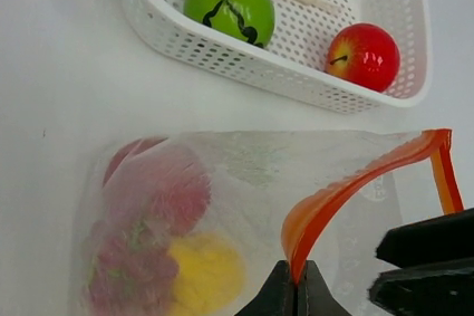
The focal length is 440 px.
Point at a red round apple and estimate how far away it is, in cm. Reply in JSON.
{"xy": [363, 56], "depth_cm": 46.9}
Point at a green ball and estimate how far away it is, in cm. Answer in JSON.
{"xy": [239, 9], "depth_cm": 36.8}
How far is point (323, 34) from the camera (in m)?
0.532
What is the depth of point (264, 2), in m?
0.382
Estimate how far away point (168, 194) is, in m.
0.345
